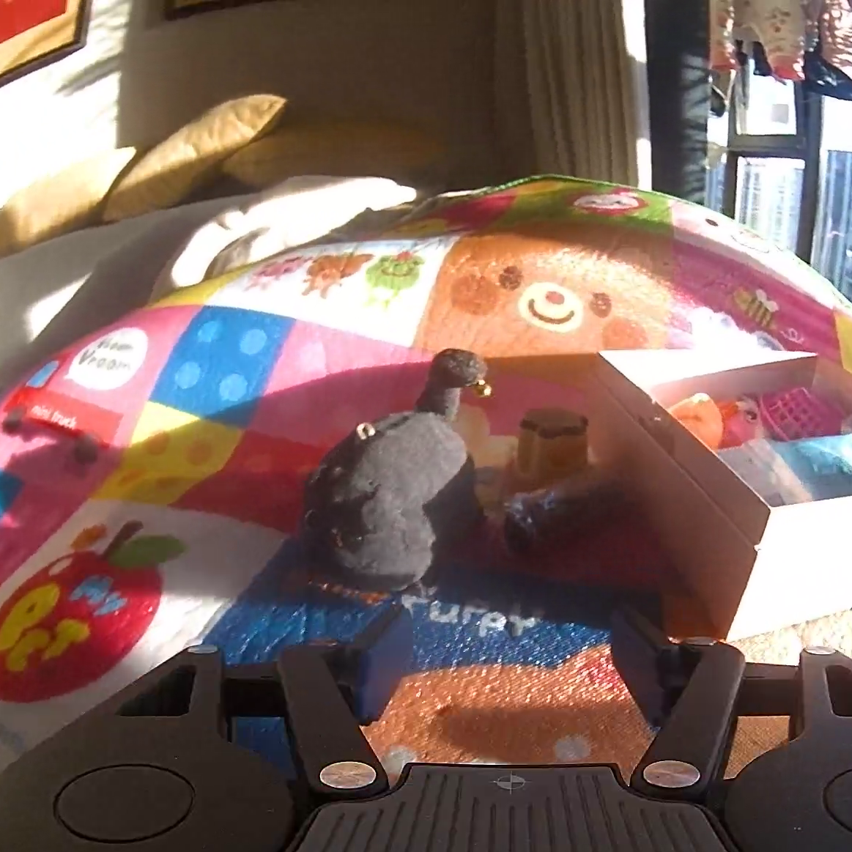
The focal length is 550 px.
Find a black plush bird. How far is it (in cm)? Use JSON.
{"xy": [390, 494], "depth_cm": 21.7}
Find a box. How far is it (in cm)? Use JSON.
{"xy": [765, 567], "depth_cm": 19.9}
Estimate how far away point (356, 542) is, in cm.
21.3
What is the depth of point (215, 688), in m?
0.077
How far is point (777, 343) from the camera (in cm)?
45.0
